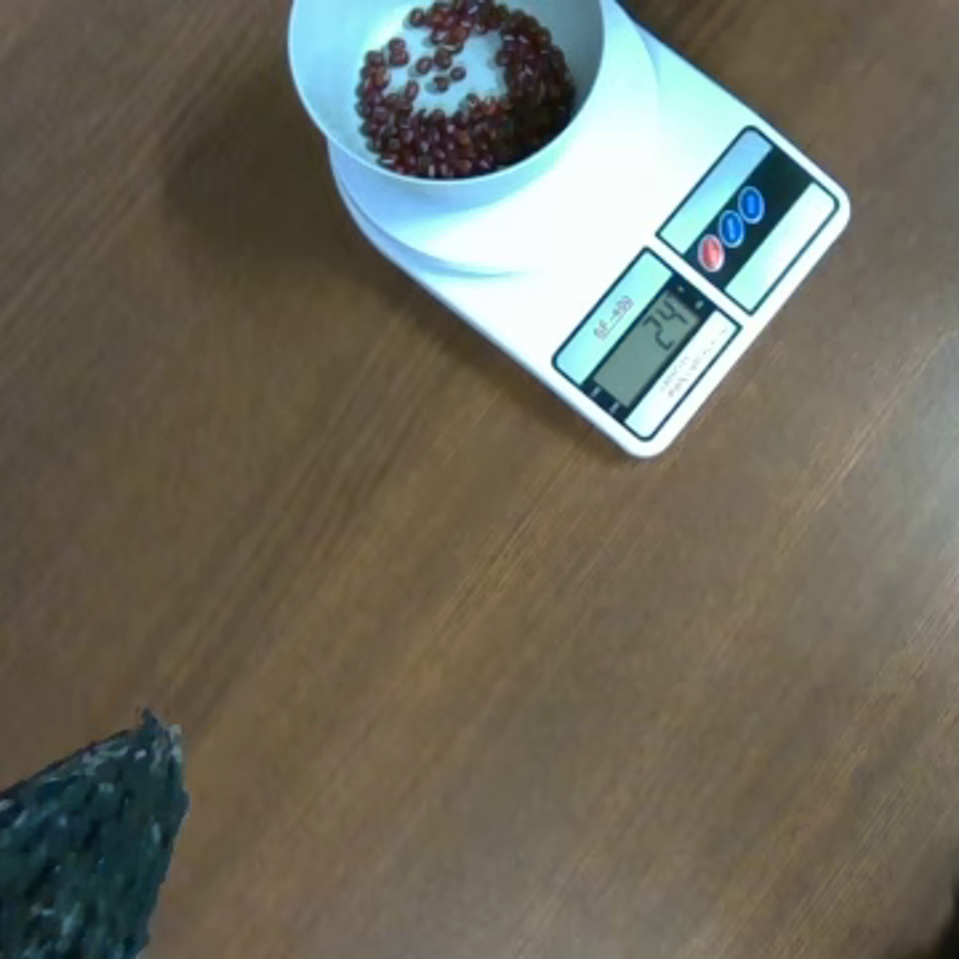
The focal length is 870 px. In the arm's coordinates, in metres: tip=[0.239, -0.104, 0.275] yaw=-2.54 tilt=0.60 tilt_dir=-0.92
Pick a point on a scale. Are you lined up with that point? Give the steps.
Scale: pixel (624, 270)
Where the gripper would land if lowered straight down: (612, 648)
Error right in the picture ~ 0.004 m
Error up in the picture ~ 0.163 m
Picture right, in the arm's axes = (cos(yaw), sin(yaw)) = (cos(-2.54), sin(-2.54)) = (-0.824, -0.566)
Picture up, in the arm's axes = (-sin(yaw), cos(yaw)) = (0.566, -0.824)
Move = error right * picture right + error up * picture up = 0.004 * (-0.824, -0.566) + 0.163 * (0.566, -0.824) = (0.089, -0.137) m
Target = tip + move = (0.239, -0.104) + (0.089, -0.137) = (0.328, -0.241) m
Length of the move = sqrt(0.089**2 + (-0.137)**2) = 0.163 m
Lined up (within 0.02 m)? 0.163 >= 0.02, so no
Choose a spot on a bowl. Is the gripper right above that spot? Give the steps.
Bowl: pixel (326, 62)
Where the gripper would land if lowered straight down: (612, 648)
Error right in the picture ~ -0.116 m
Error up in the picture ~ 0.231 m
Picture right, in the arm's axes = (cos(yaw), sin(yaw)) = (cos(-2.54), sin(-2.54)) = (-0.824, -0.566)
Picture up, in the arm's axes = (-sin(yaw), cos(yaw)) = (0.566, -0.824)
Move = error right * picture right + error up * picture up = -0.116 * (-0.824, -0.566) + 0.231 * (0.566, -0.824) = (0.226, -0.125) m
Target = tip + move = (0.239, -0.104) + (0.226, -0.125) = (0.465, -0.229) m
Length of the move = sqrt(0.226**2 + (-0.125)**2) = 0.258 m
Lined up (within 0.02 m)? 0.258 >= 0.02, so no
